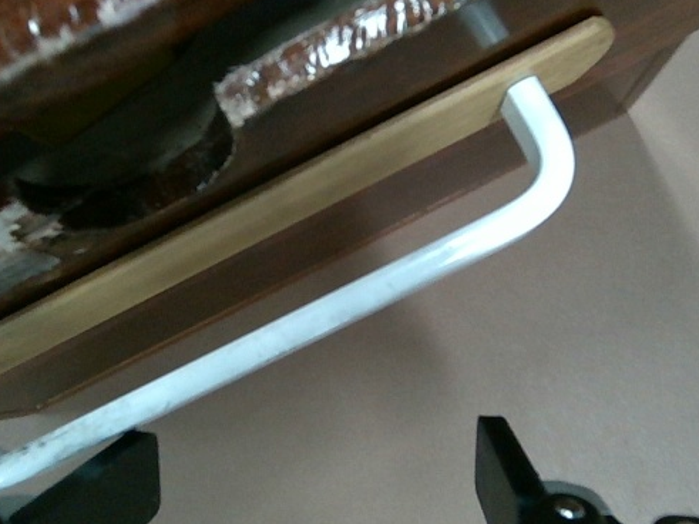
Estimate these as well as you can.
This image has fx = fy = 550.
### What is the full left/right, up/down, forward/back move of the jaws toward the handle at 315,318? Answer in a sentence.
Expressed in the hand's own frame, the displacement to the handle at 315,318 is 3 millimetres right, 47 millimetres up and 35 millimetres back.

